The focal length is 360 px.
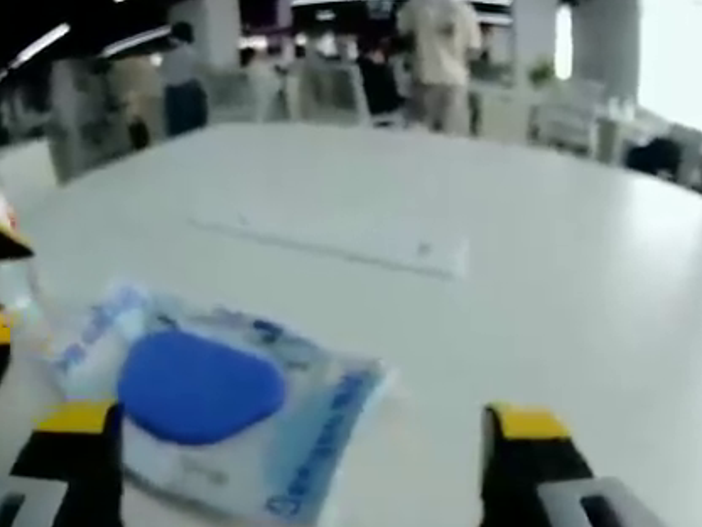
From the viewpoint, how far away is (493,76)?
4.310 meters

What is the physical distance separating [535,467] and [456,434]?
11.6 centimetres

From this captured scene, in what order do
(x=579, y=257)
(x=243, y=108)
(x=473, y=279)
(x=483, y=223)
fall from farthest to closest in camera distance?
(x=243, y=108)
(x=483, y=223)
(x=579, y=257)
(x=473, y=279)

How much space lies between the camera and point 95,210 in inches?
17.35

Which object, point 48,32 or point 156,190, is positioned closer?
point 156,190

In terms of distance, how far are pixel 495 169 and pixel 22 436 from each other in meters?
0.692

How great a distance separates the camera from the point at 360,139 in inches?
29.40

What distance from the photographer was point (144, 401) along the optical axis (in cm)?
16.5

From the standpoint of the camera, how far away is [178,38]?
105.65 inches

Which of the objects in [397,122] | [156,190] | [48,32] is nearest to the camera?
[156,190]

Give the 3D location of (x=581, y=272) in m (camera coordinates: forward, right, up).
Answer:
(0.309, 0.235, -0.011)

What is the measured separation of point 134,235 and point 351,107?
190.9cm

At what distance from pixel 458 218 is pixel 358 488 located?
0.323m

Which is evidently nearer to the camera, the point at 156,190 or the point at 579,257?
the point at 579,257

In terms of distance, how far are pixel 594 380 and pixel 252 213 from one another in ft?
1.269

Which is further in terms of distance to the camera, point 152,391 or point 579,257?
point 579,257

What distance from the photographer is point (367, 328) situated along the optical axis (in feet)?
0.820

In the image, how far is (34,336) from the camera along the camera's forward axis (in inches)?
8.27

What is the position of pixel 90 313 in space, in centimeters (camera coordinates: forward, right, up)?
(24.1, -21.6, -4.5)

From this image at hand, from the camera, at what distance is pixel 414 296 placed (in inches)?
11.07

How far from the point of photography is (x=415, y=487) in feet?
0.494

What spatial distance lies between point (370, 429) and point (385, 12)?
3.346 meters

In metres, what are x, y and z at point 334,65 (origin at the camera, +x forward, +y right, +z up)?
(1.934, -0.063, 1.195)
